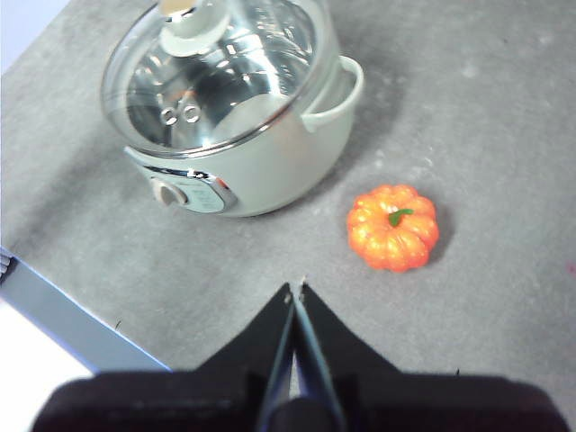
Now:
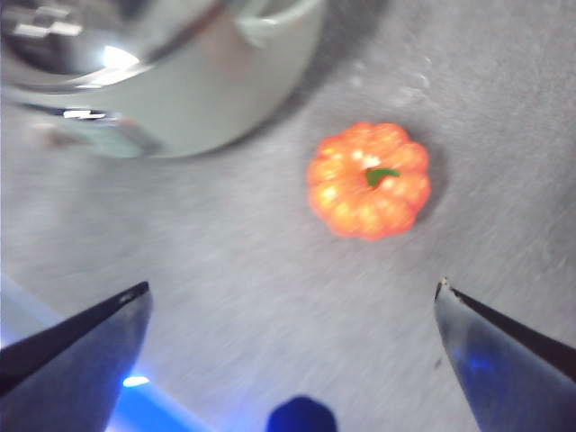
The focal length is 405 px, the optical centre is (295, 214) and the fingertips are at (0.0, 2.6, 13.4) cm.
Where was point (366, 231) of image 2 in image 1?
[392, 260]
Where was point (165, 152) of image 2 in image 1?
[240, 208]
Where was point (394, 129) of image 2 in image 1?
[408, 188]
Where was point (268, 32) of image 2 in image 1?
[318, 121]
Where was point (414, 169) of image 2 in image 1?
[424, 213]
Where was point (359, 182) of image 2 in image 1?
[384, 223]
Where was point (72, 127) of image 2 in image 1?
[177, 186]
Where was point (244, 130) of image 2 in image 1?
[297, 195]
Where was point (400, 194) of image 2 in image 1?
[415, 230]
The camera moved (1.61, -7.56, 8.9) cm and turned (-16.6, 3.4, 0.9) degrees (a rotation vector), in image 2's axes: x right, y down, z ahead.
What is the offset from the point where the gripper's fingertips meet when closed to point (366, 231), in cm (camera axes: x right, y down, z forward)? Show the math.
Match in image 1: (392, 260)
Lens distortion: small
With the camera's turn undone = (392, 260) rotated by (16.6, -3.4, -0.9) degrees = (367, 140)
Shift in y = 140 − 231 = -91 px
Pixels from centre = 140 − 214 = -74 px
Depth = (focal length × move down − pixels from centre × move ahead) ÷ shift = (405 × (-7.56) − (-74) × 8.9) ÷ (-91) = (-3061.8 − (-658.6)) ÷ (-91) = -2403.2 ÷ (-91) = 26.4 cm
Right of the camera = (x − centre x) × depth ÷ focal length = (366 − 295) × 26.4 ÷ 405 = 4.6 cm
Down from the camera = (y − centre y) × depth ÷ focal length = (231 − 214) × 26.4 ÷ 405 = 1.1 cm
Offset = (right, down, depth) − fingertips = (4.6, 1.1, 26.4) − (0.0, 2.6, 13.4) = (4.6, -1.5, 13.0) cm
Between the fingers? no
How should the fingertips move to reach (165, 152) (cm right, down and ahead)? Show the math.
Match in image 1: (240, 208)
Lens distortion: small
With the camera's turn undone = (240, 208) rotated by (16.6, -3.4, -0.9) degrees = (211, 87)
Shift in y = 87 − 152 = -65 px
Pixels from centre = 87 − 214 = -127 px
Depth = (focal length × move down − pixels from centre × move ahead) ÷ shift = (405 × (-7.56) − (-127) × 8.9) ÷ (-65) = (-3061.8 − (-1130.3)) ÷ (-65) = -1931.5 ÷ (-65) = 29.7 cm
Right of the camera = (x − centre x) × depth ÷ focal length = (165 − 295) × 29.7 ÷ 405 = -9.5 cm
Down from the camera = (y − centre y) × depth ÷ focal length = (152 − 214) × 29.7 ÷ 405 = -4.5 cm
Offset = (right, down, depth) − fingertips = (-9.5, -4.5, 29.7) − (0.0, 2.6, 13.4) = (-9.5, -7.1, 16.3) cm
Between the fingers? no
